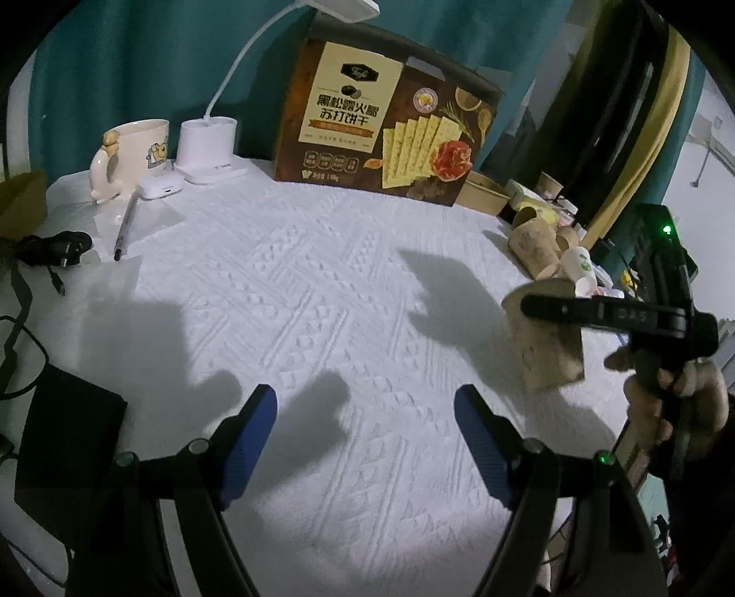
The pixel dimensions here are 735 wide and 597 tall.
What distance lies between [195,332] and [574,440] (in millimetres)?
355

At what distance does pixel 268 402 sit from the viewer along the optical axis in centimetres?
10.8

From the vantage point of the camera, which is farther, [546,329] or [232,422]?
[546,329]

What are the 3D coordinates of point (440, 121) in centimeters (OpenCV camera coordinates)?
(12.0, -30.1, 35.7)

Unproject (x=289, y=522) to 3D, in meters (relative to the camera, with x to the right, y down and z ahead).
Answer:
(-0.040, 0.111, 0.115)

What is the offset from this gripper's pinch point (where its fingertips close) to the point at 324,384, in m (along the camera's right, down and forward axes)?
(-0.026, 0.012, 0.050)

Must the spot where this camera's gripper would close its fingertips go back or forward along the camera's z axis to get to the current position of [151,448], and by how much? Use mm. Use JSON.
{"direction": "back", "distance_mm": 19}

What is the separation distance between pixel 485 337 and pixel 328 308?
161 millimetres

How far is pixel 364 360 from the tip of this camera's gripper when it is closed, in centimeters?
7.4

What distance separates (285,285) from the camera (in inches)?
9.06

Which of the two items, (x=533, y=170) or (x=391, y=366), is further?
(x=533, y=170)

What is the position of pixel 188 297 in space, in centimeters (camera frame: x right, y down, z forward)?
(-13.6, -1.2, 18.7)

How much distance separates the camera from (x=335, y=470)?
0.144 m

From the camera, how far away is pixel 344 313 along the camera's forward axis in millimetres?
230

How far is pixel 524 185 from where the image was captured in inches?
43.88

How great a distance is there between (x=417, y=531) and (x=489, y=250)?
0.415 metres

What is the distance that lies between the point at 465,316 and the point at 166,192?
0.378m

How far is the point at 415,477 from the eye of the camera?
0.153 m

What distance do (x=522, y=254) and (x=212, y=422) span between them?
18.49 inches

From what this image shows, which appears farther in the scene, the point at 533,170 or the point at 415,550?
the point at 533,170

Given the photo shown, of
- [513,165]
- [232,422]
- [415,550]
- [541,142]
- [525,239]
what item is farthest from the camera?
[513,165]

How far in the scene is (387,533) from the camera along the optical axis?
0.406 feet

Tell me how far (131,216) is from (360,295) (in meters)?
0.272

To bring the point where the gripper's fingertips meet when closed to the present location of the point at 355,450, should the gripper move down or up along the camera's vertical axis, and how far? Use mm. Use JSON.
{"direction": "down", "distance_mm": 48}

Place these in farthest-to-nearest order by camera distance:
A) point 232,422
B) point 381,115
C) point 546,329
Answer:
point 381,115 > point 546,329 > point 232,422

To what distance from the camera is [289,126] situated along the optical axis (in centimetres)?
30.9

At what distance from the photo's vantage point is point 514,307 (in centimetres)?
21.5
